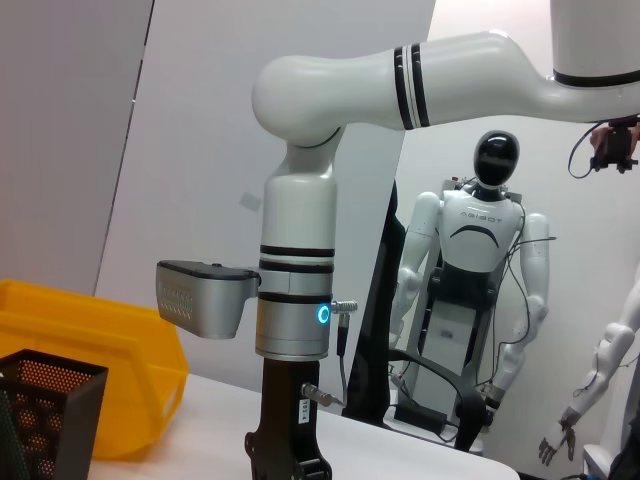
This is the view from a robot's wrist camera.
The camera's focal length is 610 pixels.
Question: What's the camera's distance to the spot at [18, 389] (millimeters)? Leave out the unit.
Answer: 417

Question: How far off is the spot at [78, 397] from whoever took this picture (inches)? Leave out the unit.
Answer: 17.0

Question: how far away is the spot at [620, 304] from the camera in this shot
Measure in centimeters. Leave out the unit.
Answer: 263.0

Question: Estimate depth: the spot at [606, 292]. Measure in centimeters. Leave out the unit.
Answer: 263.1

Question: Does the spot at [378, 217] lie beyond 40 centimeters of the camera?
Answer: Yes

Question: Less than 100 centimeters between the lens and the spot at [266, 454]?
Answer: Yes

